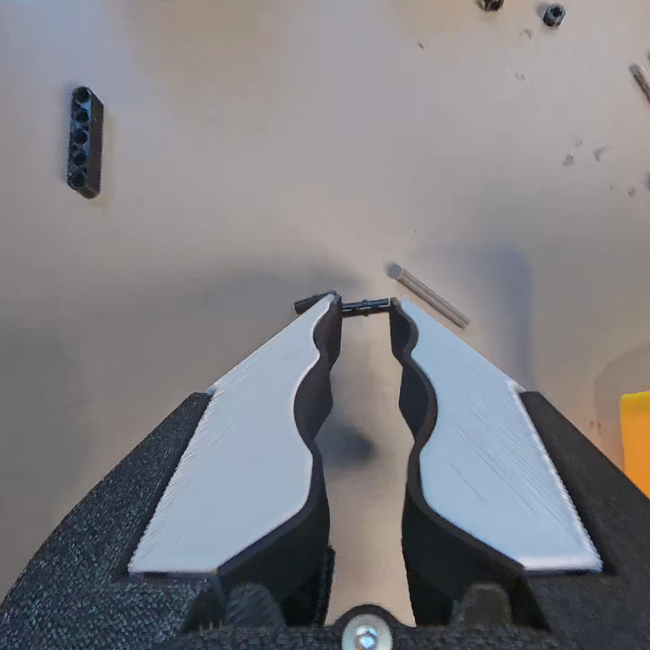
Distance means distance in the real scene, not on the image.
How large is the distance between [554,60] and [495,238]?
0.255 ft

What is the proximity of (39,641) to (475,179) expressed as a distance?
0.176 meters

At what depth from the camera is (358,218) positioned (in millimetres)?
175

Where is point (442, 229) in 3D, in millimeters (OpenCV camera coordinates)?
(47, -36, 171)

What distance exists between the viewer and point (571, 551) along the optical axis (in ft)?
0.197

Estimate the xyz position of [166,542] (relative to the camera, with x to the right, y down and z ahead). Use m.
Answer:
(-0.022, 0.031, 0.068)

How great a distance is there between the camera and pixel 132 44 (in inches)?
7.59

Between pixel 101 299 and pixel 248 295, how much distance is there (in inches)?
2.08

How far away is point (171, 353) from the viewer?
173mm

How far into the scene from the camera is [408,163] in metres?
0.176

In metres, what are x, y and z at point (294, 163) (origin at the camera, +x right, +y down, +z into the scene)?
(-0.010, -0.062, 0.180)

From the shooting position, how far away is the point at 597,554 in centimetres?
6.0

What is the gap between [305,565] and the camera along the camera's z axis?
0.072m

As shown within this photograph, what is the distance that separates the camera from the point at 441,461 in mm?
77

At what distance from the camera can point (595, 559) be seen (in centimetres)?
5.9
